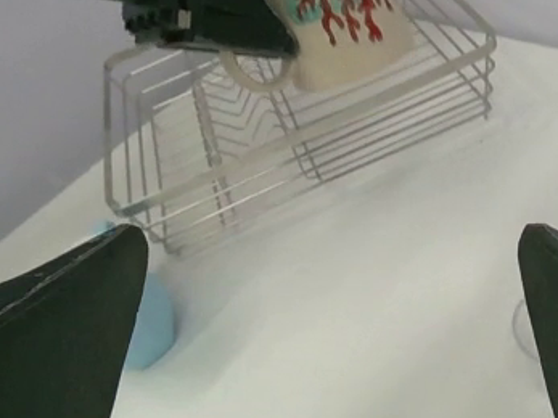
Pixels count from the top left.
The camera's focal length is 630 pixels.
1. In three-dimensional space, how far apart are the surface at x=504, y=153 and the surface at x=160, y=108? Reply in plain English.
roughly 48.9 cm
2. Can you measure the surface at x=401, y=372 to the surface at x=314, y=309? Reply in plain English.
About 10.4 cm, straight-line.
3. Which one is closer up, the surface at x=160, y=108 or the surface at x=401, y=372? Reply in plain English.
The surface at x=401, y=372 sits closer.
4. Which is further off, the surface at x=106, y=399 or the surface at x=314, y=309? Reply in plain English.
The surface at x=314, y=309, I'd say.
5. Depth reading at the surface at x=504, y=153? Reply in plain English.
Depth: 61.4 cm.
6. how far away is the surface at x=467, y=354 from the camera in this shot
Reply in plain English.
The surface at x=467, y=354 sits about 49.0 cm away.
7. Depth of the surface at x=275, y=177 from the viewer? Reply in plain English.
The depth is 71.3 cm.
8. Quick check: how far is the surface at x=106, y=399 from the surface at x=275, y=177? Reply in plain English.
About 58.6 cm, straight-line.
